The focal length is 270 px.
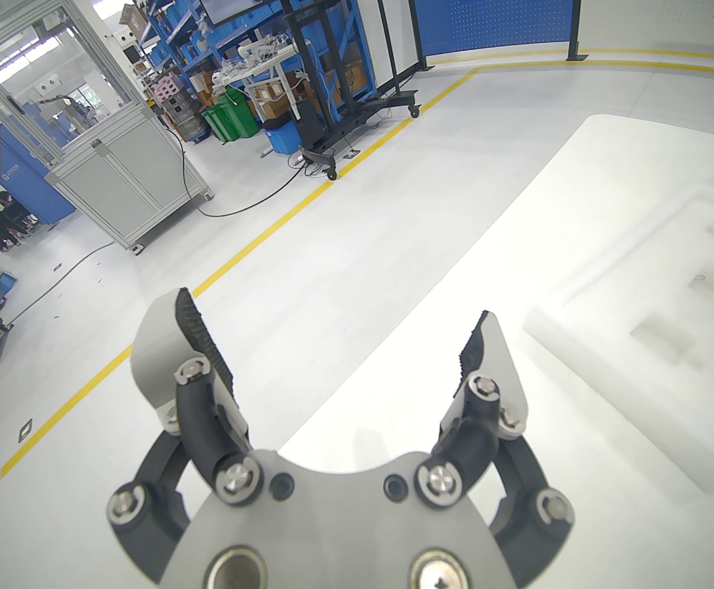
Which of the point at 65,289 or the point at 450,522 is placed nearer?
the point at 450,522

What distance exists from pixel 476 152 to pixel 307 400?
5.613 ft

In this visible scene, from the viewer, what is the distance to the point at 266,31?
107.80 inches

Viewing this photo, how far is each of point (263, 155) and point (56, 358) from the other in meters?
2.560

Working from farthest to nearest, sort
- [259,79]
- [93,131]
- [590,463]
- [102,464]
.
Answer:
[259,79] → [93,131] → [102,464] → [590,463]

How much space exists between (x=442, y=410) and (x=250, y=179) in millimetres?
2787

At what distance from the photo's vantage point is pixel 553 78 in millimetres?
1899

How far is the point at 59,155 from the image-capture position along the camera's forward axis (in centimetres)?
177.2

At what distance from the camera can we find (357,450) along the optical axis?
0.863 feet

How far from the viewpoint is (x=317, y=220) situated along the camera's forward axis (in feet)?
5.580

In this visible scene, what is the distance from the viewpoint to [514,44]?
223.6 cm

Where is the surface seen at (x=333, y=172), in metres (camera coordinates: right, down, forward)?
(-0.057, -0.918, 1.918)

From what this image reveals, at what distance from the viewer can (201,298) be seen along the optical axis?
1.587m

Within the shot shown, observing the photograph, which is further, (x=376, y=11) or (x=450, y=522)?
(x=376, y=11)

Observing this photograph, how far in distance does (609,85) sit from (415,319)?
264.8 centimetres

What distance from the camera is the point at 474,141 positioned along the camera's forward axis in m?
1.691

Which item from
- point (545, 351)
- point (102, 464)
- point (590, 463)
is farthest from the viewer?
point (102, 464)

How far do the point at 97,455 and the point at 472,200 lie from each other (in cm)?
216.6

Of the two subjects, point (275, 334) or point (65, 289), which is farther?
point (65, 289)

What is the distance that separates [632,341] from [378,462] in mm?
253

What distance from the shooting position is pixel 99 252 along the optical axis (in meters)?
2.720

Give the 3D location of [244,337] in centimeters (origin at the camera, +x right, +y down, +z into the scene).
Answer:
(-46.0, 17.9, 127.0)

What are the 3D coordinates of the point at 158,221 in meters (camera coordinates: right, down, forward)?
(-1.654, -0.704, 2.354)
